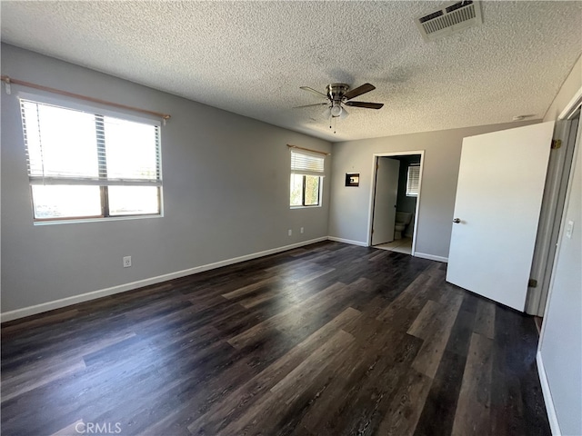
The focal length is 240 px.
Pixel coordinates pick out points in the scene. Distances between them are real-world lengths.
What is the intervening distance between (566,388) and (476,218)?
2.22 m

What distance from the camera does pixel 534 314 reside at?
262 cm

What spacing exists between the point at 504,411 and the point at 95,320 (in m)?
3.27

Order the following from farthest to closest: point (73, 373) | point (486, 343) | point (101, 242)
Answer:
point (101, 242) → point (486, 343) → point (73, 373)

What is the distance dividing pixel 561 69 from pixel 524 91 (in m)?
0.49

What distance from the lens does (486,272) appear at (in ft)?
9.78

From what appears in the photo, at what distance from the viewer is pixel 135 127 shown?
111 inches

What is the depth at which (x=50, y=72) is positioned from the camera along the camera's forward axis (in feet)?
7.35

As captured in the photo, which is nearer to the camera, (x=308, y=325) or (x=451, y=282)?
(x=308, y=325)

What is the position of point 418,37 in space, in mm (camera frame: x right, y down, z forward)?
(942, -1331, 1767)

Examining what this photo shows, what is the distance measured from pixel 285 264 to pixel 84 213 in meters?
2.74

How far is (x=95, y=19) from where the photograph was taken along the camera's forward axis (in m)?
1.70

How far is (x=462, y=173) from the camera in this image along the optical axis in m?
3.28

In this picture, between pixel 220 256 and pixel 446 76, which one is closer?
pixel 446 76

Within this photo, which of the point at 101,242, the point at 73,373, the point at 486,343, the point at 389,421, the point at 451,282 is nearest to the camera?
the point at 389,421

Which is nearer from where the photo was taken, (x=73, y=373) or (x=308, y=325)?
(x=73, y=373)

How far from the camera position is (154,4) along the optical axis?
1.54 metres

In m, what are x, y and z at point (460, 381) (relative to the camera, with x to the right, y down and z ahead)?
(1.20, 1.15, 1.69)

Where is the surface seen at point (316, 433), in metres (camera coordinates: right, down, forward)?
(0.14, 1.18, 1.30)

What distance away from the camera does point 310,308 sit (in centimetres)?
264

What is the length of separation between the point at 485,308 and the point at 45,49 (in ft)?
16.8

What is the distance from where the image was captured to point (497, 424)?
138 centimetres

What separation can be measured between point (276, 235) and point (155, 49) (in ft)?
11.1
